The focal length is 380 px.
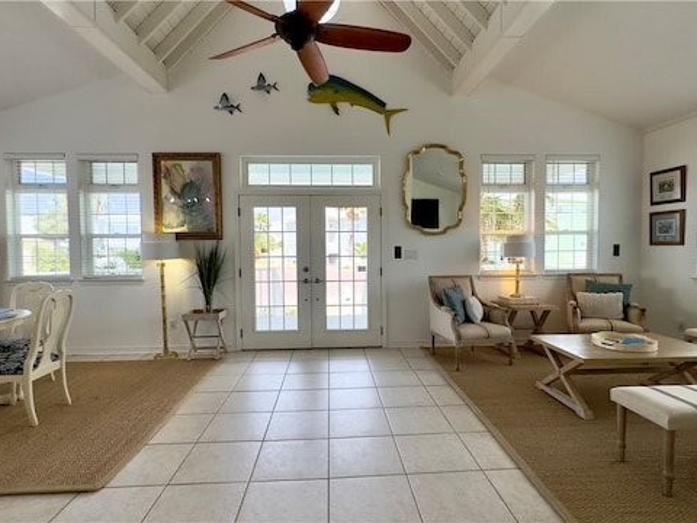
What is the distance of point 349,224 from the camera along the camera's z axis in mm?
4793

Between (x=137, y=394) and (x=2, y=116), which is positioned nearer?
(x=137, y=394)

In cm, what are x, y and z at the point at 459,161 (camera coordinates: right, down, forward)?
(142, -127, 483)

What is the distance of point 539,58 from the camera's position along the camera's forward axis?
4.16 metres

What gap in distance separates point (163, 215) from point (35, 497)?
10.6 feet

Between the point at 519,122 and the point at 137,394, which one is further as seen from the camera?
the point at 519,122

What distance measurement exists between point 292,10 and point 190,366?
356 cm

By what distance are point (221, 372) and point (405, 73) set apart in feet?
13.6

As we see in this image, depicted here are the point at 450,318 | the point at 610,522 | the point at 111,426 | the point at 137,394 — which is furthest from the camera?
the point at 450,318

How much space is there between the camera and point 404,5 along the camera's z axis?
434cm

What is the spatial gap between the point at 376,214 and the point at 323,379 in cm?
214

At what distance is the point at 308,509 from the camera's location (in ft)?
6.27

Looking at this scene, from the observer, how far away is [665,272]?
4.60 meters

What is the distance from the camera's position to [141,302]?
4.73 m

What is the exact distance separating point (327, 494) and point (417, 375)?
199 centimetres

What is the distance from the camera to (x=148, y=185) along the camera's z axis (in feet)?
15.3

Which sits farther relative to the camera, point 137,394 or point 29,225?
point 29,225

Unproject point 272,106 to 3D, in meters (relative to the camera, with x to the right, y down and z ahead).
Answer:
(-0.94, -1.91, 4.70)

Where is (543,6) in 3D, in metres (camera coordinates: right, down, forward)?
(1.50, -1.96, 2.92)

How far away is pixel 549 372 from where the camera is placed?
3849mm

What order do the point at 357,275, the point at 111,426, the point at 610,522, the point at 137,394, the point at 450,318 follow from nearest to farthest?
the point at 610,522, the point at 111,426, the point at 137,394, the point at 450,318, the point at 357,275

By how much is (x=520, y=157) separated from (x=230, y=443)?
4.60 m

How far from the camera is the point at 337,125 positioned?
4740 mm
